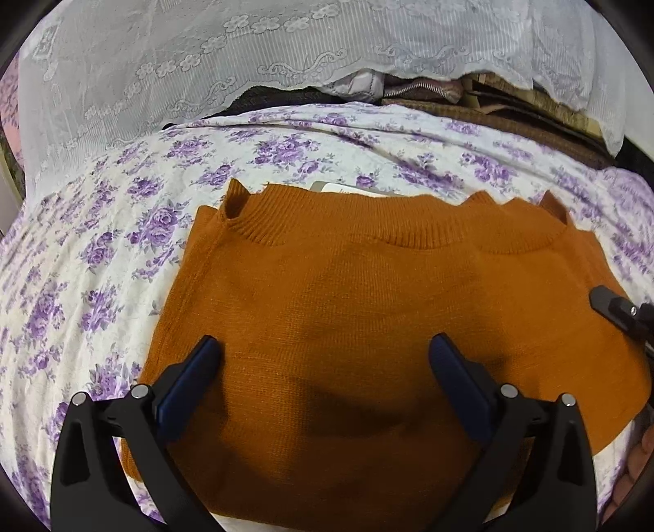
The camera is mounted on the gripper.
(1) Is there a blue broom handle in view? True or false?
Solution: false
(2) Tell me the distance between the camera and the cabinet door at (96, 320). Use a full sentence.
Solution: The camera can't see the cabinet door from here.
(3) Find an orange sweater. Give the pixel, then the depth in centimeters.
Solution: (368, 307), 11.4 cm
